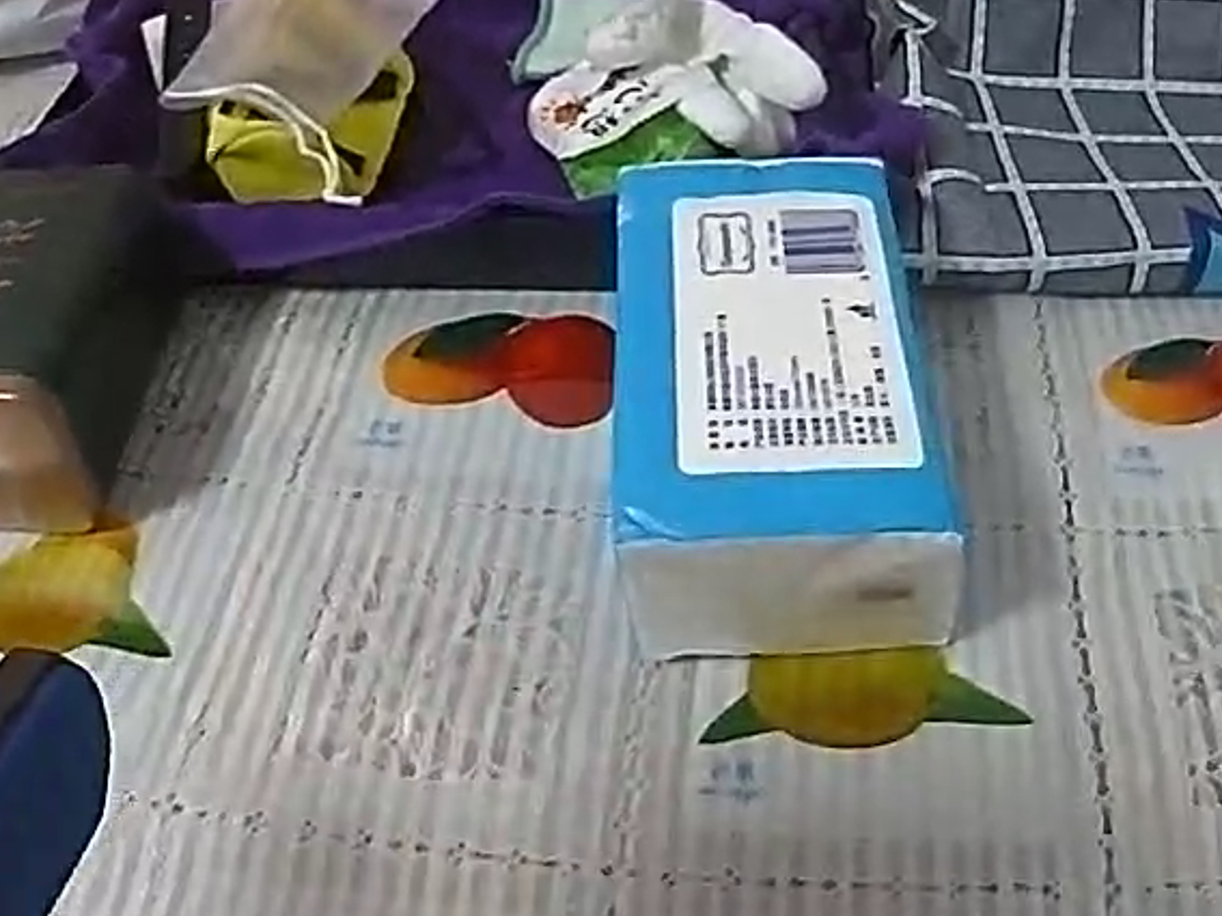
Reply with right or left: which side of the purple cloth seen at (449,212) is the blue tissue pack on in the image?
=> right
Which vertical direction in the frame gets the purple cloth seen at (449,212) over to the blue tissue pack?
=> down
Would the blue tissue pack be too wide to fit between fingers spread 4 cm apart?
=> yes
